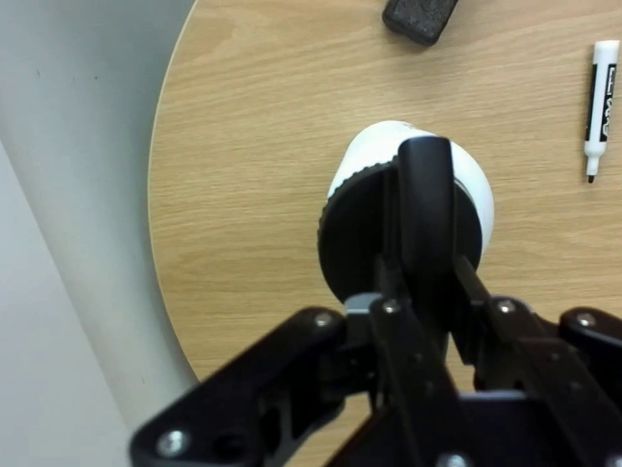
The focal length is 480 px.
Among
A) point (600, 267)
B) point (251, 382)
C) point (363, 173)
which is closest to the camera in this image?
point (251, 382)

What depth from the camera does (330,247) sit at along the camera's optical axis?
205 mm

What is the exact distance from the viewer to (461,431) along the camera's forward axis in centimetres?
7.5

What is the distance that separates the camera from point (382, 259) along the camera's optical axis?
16.0 cm

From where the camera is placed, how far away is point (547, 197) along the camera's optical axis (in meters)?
0.43

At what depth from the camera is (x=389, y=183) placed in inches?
6.95

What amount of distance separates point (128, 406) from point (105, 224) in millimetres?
178

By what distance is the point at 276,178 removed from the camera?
1.464 feet

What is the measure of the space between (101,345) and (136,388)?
0.220 feet

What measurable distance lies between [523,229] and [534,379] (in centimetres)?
38.0

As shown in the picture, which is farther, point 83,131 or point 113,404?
point 83,131

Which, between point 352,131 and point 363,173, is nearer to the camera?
point 363,173

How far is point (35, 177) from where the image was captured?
0.41m

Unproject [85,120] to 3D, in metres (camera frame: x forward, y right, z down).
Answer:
(0.482, -0.223, -0.112)

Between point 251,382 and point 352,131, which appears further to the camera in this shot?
point 352,131

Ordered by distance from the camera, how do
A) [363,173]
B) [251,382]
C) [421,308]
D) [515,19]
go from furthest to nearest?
[515,19] > [363,173] > [421,308] > [251,382]

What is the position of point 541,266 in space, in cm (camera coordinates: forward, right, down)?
(44.3, 22.0, 3.2)

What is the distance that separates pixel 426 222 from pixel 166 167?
13.82 inches

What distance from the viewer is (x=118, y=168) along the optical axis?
0.52 metres

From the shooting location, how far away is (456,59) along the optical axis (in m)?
0.41

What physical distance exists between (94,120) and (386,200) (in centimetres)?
41.4

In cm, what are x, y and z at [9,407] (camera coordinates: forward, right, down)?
(33.1, -20.3, 11.7)

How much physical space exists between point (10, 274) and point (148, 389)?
0.20m
